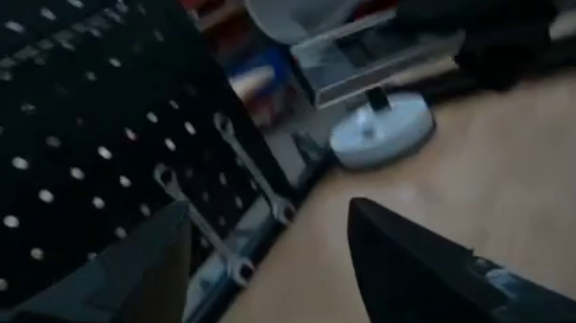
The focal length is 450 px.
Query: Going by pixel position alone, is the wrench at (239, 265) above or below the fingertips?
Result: below
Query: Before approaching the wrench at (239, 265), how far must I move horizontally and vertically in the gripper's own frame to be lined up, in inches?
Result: left by 0.3 and down by 8.1
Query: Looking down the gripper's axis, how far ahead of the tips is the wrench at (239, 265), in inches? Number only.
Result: 10.9
